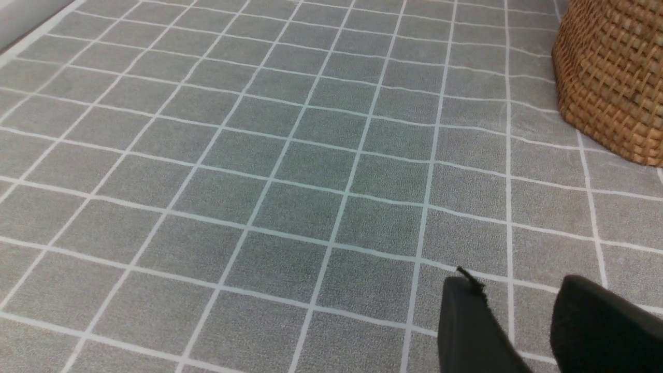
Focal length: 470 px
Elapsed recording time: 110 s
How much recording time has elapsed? The elapsed recording time is 110 seconds.
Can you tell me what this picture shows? A grey surface with a grid of pale lines stretches across the view, with part of a brown woven object at the upper right and dark gripper fingers at the lower right.
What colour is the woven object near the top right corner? Brown
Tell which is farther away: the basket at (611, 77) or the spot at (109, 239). the basket at (611, 77)
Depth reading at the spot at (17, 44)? 39 centimetres
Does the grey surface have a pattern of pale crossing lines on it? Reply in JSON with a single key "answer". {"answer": "yes"}
